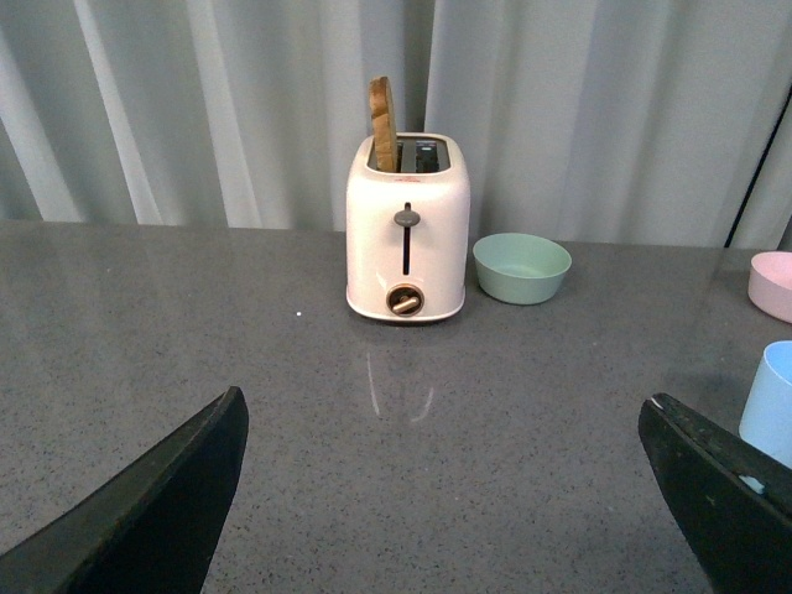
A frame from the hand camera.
From the hand's current position, the cup seen at (765, 426) is to the right.
The approach-axis offset between the TCP and the cup seen at (765, 426) is 210 millimetres.
In the wrist view, the vertical jog that puts the tool tip in line with the cup seen at (765, 426) is 209 millimetres down.
